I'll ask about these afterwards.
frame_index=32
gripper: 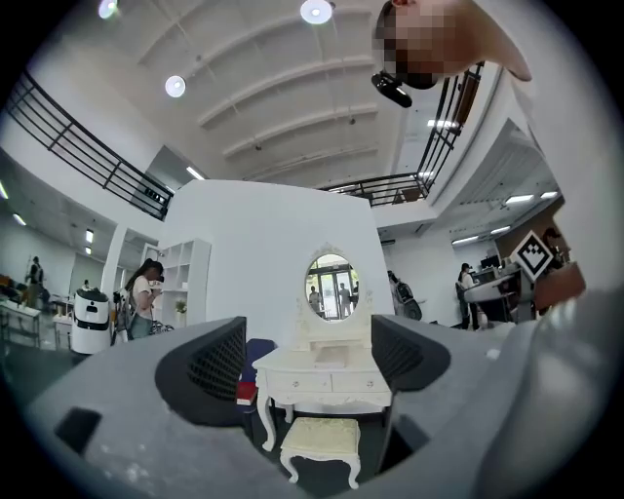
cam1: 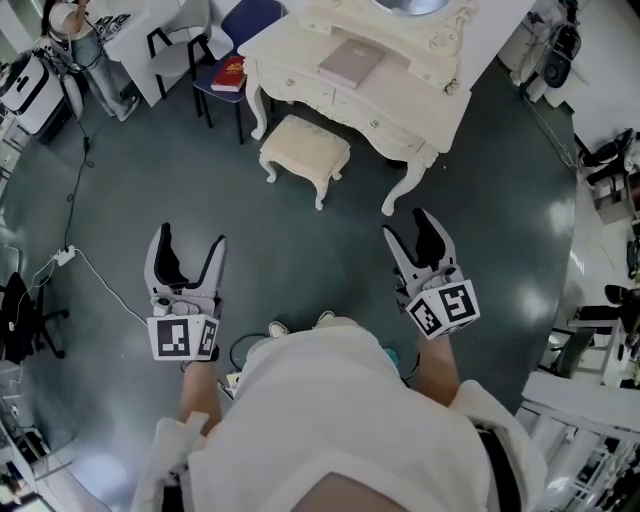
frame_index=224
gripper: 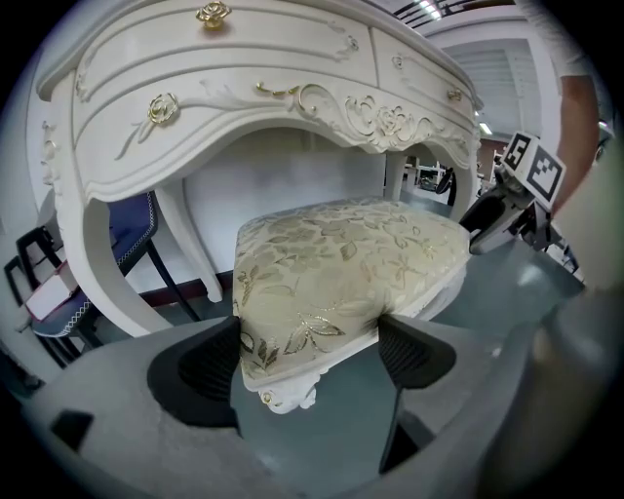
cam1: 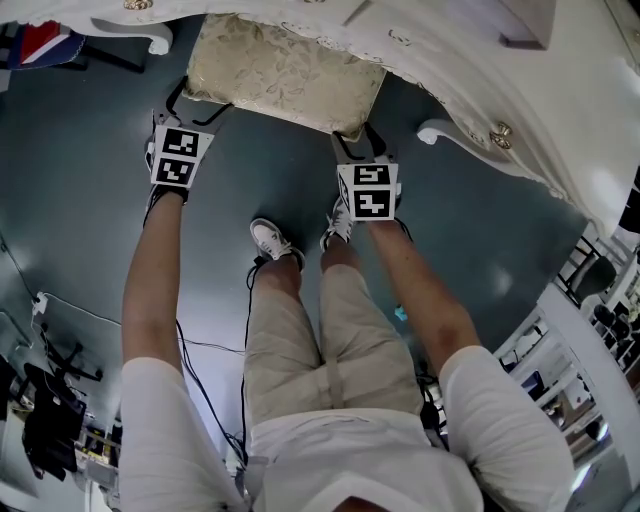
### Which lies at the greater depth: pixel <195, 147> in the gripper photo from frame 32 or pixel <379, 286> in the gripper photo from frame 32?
Pixel <195, 147> in the gripper photo from frame 32.

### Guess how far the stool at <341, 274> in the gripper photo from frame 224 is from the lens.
0.3 ft.

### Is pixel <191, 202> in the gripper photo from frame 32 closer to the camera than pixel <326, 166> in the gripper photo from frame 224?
No.

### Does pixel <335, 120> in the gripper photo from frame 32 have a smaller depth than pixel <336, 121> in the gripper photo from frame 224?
No.

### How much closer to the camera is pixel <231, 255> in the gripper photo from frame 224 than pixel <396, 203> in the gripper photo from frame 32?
9.1 ft.

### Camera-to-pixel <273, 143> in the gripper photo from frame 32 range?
14.8 ft.

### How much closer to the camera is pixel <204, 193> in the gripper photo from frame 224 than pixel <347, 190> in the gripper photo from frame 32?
10.7 ft.

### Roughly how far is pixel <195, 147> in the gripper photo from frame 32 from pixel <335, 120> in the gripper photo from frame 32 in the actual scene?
15.5 ft.

